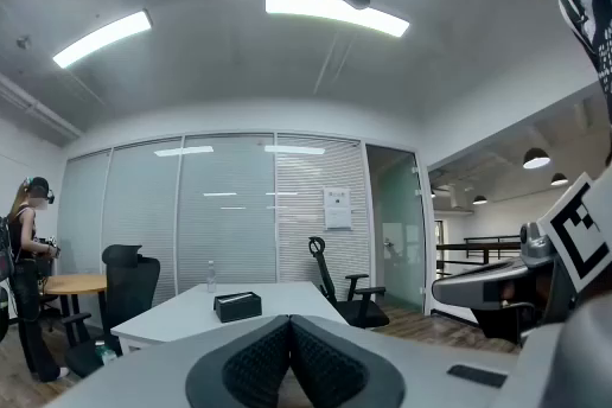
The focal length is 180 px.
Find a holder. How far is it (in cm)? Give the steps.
Pixel: (237, 306)
Edge pixels: (215, 310), (261, 303)
Size in pixels = √((261 - 215)² + (310 - 303)²) = 47 px
True size ≈ 21.4 cm
Depth = focal length × true size / size in pixels = 180 × 21.4 / 47 = 82.0 cm
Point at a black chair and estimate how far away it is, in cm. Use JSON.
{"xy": [359, 311], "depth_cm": 126.5}
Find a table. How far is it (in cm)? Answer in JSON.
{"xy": [184, 314], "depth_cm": 77.5}
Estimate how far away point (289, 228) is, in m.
1.880
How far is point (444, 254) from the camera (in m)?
2.103
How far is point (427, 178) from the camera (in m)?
2.131
